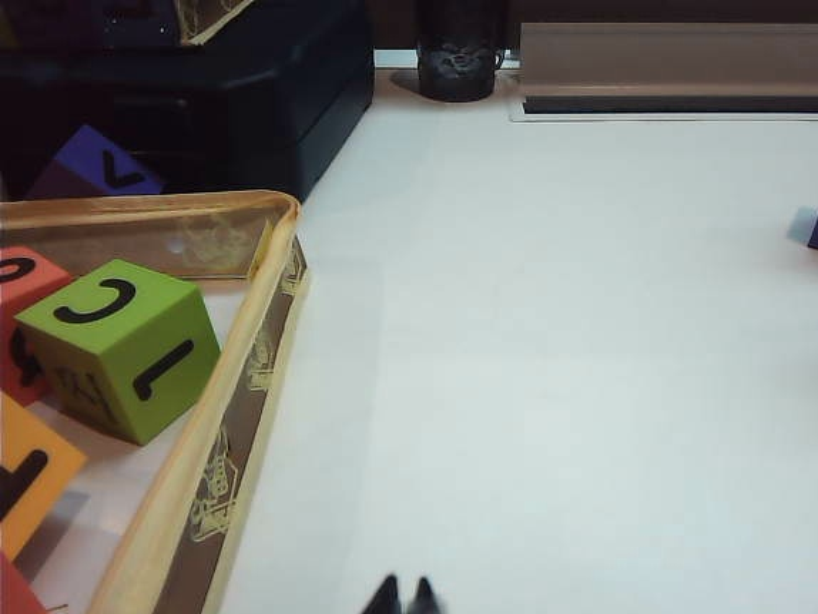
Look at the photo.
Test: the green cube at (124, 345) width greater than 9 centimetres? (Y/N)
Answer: N.
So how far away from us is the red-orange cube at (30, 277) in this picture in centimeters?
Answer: 27.9
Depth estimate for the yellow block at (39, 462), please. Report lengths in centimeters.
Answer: 22.3
